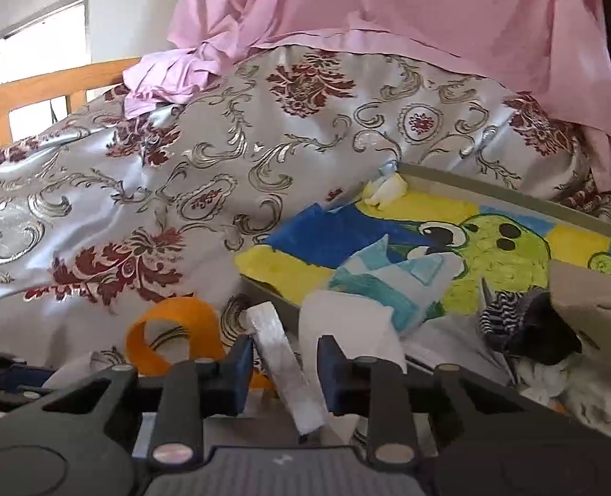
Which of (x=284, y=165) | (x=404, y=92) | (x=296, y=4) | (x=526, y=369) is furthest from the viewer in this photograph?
(x=296, y=4)

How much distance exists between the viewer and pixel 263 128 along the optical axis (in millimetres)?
511

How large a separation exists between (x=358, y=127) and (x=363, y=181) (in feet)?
0.34

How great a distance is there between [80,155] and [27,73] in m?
1.73

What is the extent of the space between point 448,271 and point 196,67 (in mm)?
705

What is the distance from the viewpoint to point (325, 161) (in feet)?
1.54

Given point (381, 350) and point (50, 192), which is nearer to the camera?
point (381, 350)

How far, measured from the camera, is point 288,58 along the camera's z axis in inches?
24.85

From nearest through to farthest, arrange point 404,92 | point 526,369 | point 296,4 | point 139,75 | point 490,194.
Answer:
point 526,369 < point 490,194 < point 404,92 < point 139,75 < point 296,4

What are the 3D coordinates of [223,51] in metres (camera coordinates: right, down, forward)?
(-0.190, -0.471, 0.805)

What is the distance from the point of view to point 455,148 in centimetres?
43.7

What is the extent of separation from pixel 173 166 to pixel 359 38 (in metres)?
0.41

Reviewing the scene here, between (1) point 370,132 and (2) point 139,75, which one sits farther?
(2) point 139,75

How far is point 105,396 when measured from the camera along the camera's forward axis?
0.07 meters

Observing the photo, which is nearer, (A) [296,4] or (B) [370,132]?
(B) [370,132]

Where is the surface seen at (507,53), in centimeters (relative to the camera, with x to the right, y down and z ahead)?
(46.5, -44.0, 69.0)

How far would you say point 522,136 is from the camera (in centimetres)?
44.7

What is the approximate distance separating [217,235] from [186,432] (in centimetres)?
34.6

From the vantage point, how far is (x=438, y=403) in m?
0.08

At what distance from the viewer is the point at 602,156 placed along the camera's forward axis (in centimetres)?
43.4

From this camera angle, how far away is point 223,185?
1.492ft

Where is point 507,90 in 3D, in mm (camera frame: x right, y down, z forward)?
(330, -254, 514)

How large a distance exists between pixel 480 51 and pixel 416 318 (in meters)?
0.76
